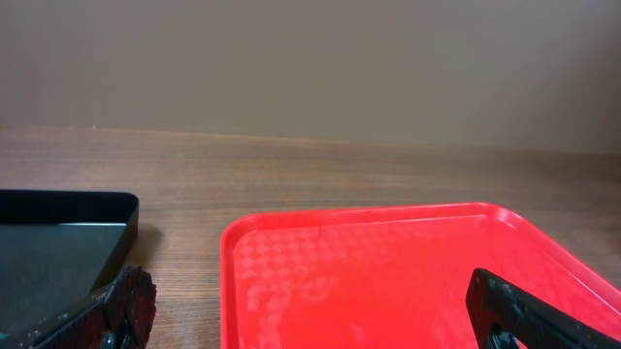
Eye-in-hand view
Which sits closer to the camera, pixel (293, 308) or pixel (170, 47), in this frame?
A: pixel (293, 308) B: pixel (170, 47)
A
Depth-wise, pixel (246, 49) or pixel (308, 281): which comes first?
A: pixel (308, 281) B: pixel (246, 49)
A
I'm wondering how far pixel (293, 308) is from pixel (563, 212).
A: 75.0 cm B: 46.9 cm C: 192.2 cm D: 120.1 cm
B
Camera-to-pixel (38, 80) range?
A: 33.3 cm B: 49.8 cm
B
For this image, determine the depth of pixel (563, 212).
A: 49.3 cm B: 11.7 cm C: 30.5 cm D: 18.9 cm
A
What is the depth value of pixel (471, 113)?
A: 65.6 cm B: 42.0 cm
A
